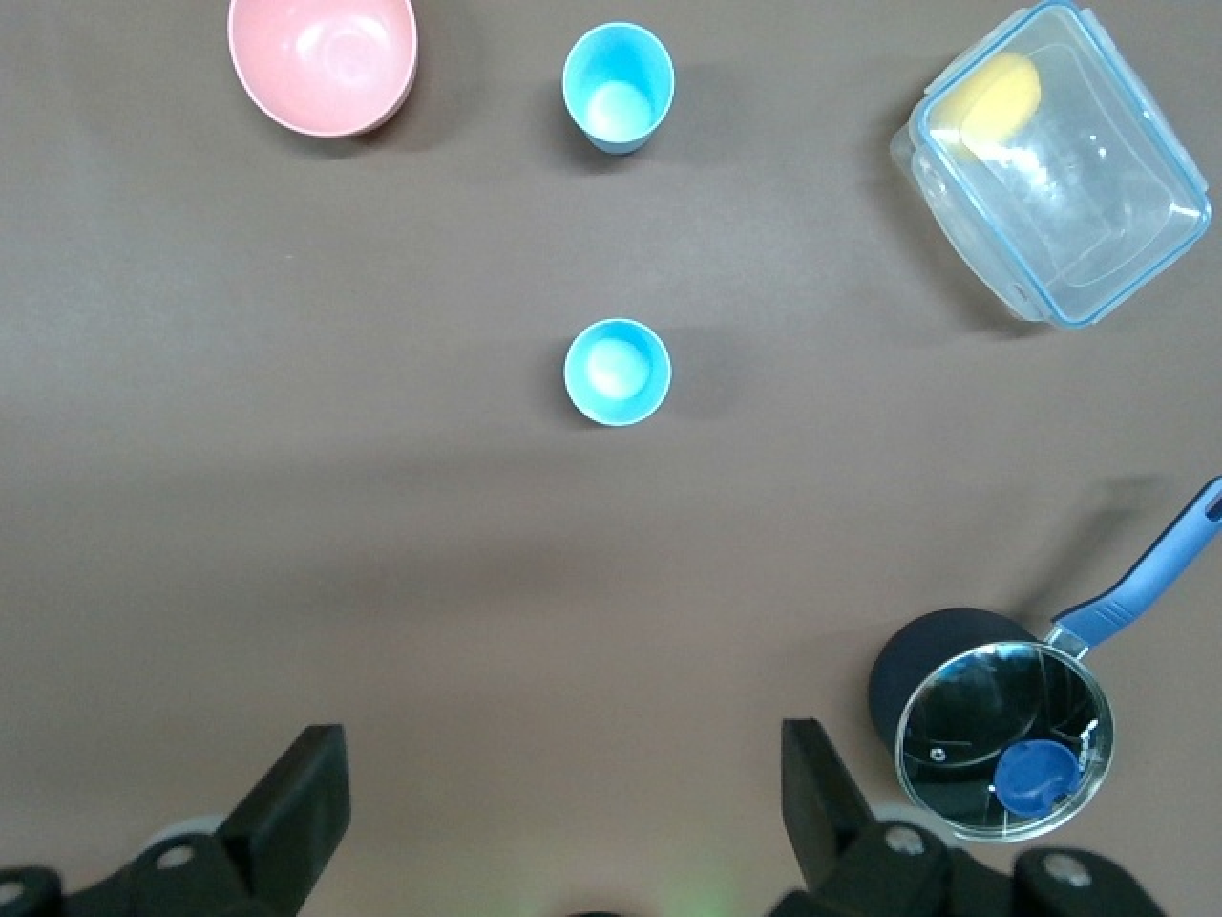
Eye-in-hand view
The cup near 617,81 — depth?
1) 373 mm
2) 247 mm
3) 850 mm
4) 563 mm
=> 4
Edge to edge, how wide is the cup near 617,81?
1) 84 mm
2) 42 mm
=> 1
